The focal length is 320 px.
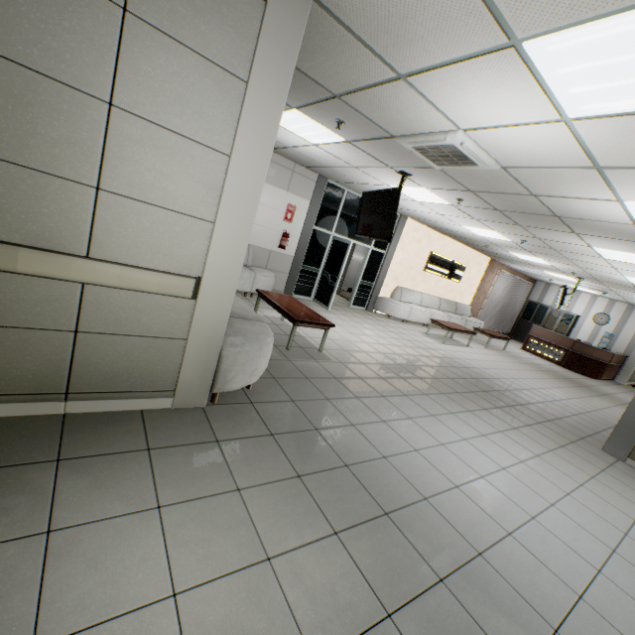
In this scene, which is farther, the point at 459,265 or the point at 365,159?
the point at 459,265

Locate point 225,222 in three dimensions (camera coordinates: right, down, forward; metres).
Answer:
(-0.70, -0.73, 2.43)

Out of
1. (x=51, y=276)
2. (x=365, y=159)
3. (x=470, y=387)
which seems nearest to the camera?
(x=51, y=276)

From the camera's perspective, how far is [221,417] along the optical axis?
9.39ft

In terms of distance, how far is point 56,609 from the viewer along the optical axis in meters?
1.31

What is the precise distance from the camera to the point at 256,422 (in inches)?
116

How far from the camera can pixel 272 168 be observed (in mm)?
7465

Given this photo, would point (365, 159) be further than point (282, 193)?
No

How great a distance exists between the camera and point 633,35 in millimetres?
1714

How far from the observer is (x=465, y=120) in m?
3.15

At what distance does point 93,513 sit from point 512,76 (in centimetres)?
392

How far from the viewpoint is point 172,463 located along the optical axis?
2201mm

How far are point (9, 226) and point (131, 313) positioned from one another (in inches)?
32.1

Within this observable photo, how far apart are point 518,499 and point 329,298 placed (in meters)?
6.38

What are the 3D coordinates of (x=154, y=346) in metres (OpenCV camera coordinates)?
(-1.29, 0.23, 2.52)

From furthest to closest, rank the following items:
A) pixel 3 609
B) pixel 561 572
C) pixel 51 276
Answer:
pixel 561 572 > pixel 51 276 > pixel 3 609

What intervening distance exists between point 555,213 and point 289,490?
18.6 feet

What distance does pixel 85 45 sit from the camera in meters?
1.73

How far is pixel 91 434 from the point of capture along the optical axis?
2.23 m

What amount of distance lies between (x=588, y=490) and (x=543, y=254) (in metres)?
7.11

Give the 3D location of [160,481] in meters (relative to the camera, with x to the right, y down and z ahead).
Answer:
(-1.01, 1.05, 2.04)

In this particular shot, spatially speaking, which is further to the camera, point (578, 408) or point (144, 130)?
point (578, 408)

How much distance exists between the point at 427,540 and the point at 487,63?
345cm
